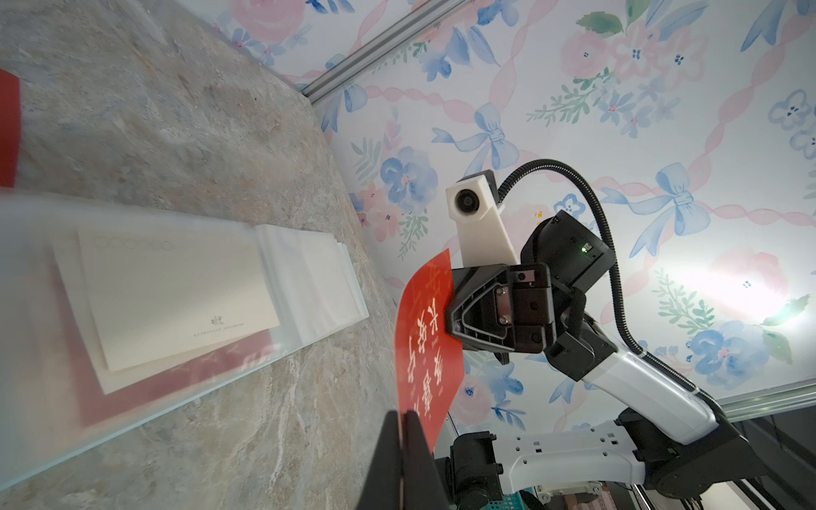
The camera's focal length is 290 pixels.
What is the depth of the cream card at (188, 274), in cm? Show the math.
Physical span ≈ 14.1 cm
Opposite edges: (89, 301), (259, 256)
Apparent span = √((259 − 89)² + (301 − 256)²) = 176 px
Depth = focal length × physical span ÷ apparent span = 290 × 14.1 ÷ 176 = 23.2 cm
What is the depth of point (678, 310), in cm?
62.6
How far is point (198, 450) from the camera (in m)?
0.216
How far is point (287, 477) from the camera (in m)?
0.277
